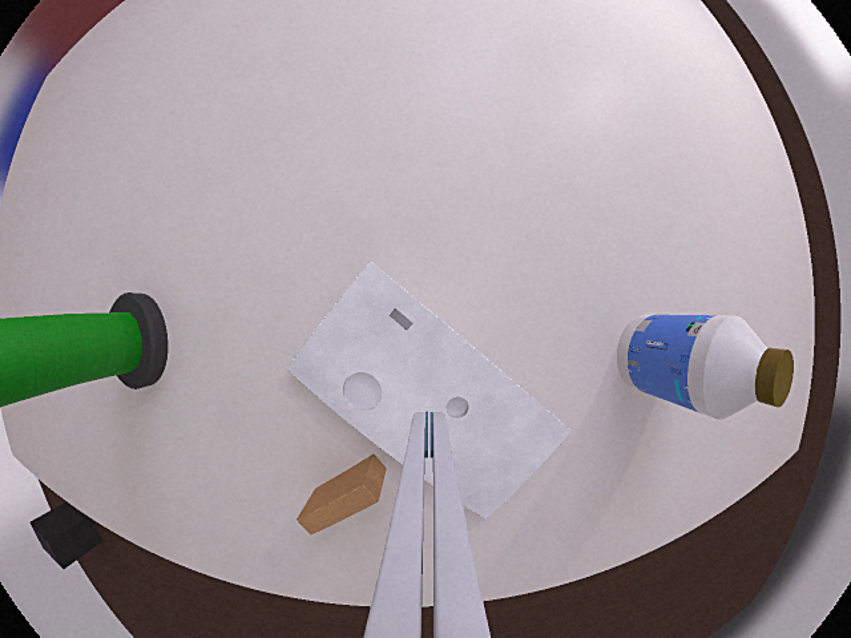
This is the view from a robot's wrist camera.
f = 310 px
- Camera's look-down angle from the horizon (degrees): 89
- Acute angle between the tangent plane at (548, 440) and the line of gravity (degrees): 90
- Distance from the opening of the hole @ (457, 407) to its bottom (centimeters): 0.6
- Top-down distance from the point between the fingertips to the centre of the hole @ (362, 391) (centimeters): 4.4
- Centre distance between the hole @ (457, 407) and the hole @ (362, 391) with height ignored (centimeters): 6.5
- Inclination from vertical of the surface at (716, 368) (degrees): 35
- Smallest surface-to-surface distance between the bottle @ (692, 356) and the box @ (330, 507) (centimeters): 19.6
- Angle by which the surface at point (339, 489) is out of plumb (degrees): 1
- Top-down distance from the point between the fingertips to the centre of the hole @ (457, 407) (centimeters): 2.3
